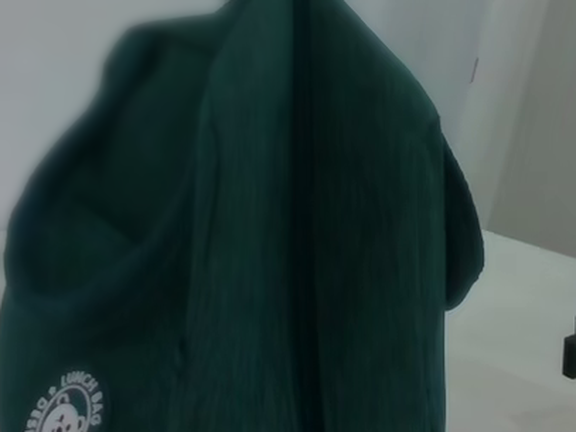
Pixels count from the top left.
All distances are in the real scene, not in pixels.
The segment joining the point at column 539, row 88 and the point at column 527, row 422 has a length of one hundred eleven centimetres.
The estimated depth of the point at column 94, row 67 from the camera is sixty-three centimetres.
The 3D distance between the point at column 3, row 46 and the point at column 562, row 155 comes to one hundred fifteen centimetres.
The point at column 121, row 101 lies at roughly thirty-two centimetres from the camera.
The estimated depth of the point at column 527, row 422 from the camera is forty-eight centimetres.
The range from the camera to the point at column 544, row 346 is sixty centimetres.
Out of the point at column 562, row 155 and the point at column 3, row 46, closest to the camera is the point at column 3, row 46.
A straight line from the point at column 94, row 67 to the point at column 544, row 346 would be thirty-eight centimetres long.
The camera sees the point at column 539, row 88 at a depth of one hundred fifty centimetres.
